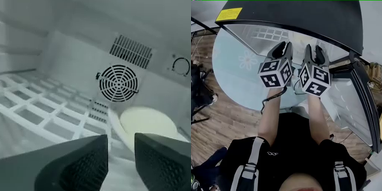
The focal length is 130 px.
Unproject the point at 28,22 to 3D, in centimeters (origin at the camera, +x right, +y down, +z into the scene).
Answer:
(-10.7, -10.4, 16.9)

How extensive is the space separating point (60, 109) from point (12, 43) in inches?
4.59

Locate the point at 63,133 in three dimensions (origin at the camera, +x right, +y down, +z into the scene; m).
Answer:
(-0.032, 0.039, 0.131)

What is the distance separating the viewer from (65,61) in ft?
0.857

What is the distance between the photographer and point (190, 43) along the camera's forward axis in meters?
0.177

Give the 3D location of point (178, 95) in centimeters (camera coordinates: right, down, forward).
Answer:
(18.7, 0.5, 25.3)

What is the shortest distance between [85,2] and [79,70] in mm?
144

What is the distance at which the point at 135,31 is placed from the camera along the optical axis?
0.228 meters

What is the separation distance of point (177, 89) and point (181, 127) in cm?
8.7

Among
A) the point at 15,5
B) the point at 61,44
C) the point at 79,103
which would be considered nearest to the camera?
the point at 15,5

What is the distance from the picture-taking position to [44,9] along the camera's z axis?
0.593 ft

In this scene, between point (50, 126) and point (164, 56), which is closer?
point (50, 126)

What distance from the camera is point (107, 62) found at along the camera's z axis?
25.3cm

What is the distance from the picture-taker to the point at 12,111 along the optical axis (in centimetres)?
12.5

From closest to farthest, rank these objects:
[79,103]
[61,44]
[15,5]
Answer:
[15,5], [79,103], [61,44]

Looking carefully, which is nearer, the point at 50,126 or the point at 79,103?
the point at 50,126

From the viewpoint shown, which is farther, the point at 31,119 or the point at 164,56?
the point at 164,56

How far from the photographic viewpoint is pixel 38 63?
0.843 feet

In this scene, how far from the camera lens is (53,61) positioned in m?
0.264

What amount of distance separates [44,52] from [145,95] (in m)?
0.235

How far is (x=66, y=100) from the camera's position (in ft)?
0.675

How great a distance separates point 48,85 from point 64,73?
0.055 metres

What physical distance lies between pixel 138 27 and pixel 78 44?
0.430ft
